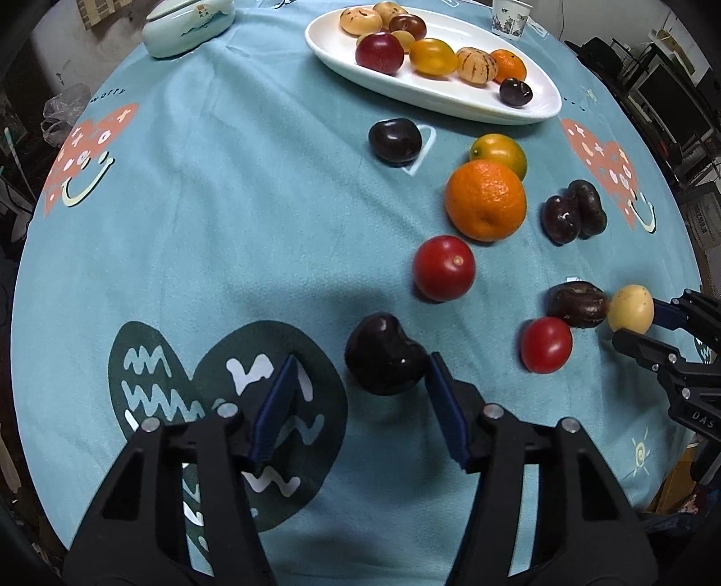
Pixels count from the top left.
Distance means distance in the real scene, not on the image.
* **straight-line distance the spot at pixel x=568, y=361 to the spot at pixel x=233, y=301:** 19.9 cm.
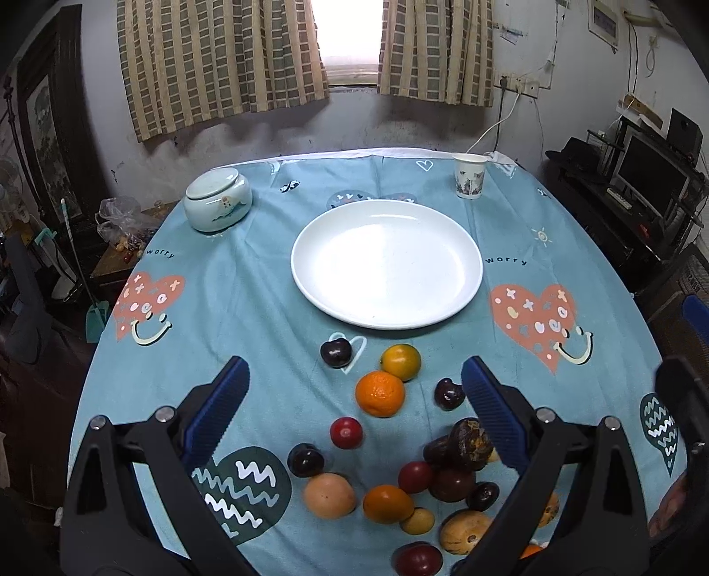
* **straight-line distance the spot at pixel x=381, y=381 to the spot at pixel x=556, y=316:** 26.9 cm.
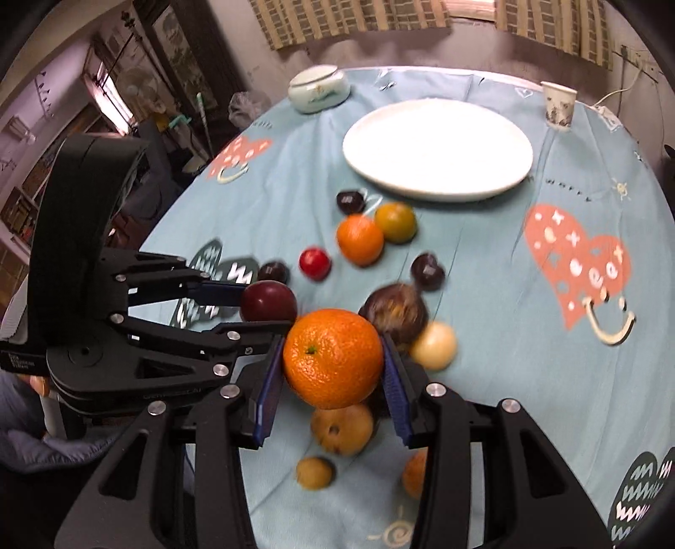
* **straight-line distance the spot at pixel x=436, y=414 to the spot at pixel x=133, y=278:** 16.6 cm.
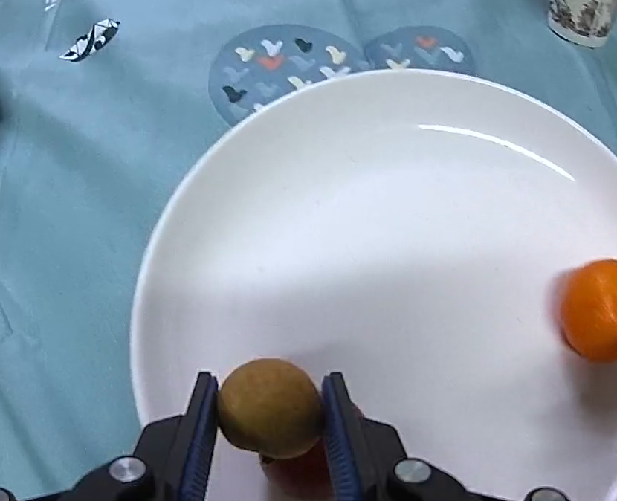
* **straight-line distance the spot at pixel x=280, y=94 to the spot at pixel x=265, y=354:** 15.2 cm.
